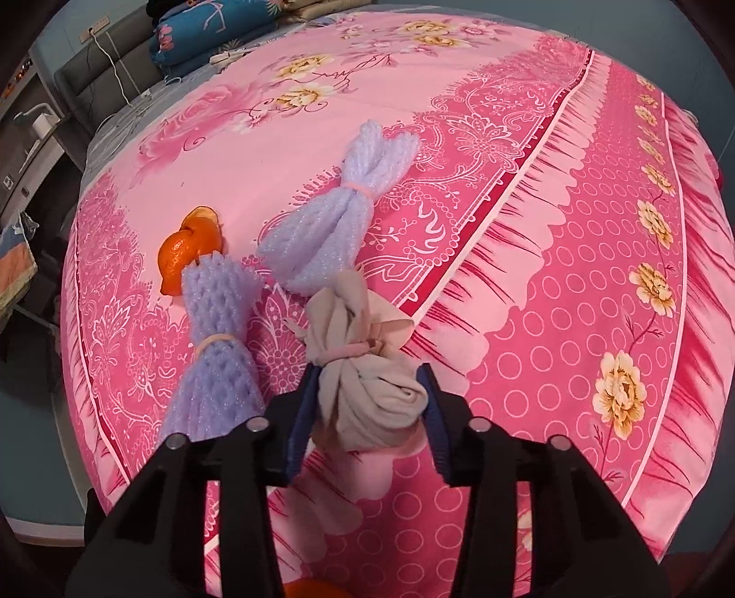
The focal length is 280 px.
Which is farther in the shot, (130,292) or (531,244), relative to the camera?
(130,292)

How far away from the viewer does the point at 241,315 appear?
0.143 meters

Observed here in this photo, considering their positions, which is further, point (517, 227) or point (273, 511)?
point (517, 227)

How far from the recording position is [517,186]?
18.6 centimetres

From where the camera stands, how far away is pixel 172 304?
0.605 feet

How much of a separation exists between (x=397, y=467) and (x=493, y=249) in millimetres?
139

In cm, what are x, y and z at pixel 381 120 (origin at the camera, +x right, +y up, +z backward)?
(1.2, 18.3, -25.0)

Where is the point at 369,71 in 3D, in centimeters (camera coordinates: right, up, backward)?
(-0.1, 33.7, -31.9)

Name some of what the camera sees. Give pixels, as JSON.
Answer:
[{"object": "lilac foam nets", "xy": [216, 331]}]

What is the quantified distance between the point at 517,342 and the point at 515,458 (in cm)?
9.1

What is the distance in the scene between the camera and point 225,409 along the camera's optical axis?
113 mm

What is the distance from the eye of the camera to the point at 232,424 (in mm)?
110

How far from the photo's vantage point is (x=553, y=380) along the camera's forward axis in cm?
12.6

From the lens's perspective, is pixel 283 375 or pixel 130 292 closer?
pixel 283 375

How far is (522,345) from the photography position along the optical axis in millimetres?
138

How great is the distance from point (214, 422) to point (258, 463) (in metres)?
0.066

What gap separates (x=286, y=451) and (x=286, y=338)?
0.095 meters

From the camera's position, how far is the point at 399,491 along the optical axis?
114mm
